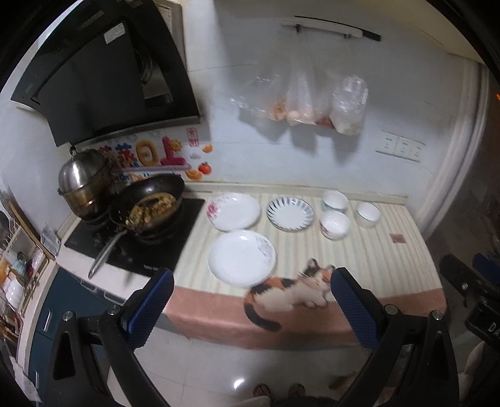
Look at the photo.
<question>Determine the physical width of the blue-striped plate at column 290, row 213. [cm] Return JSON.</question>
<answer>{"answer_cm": 19.9}</answer>
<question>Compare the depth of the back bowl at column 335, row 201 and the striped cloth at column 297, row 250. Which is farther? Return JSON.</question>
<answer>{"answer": "back bowl"}</answer>
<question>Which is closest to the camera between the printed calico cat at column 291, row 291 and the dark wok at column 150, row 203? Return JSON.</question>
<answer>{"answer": "printed calico cat"}</answer>
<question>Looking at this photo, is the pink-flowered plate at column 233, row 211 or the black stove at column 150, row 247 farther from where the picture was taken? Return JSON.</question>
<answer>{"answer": "pink-flowered plate"}</answer>
